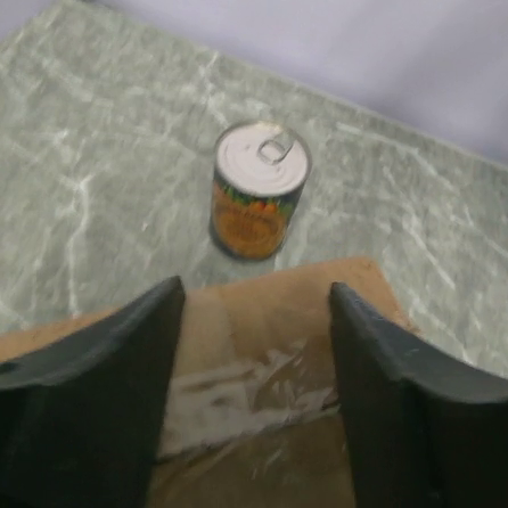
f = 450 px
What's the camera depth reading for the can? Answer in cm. Maybe 32.3 centimeters.
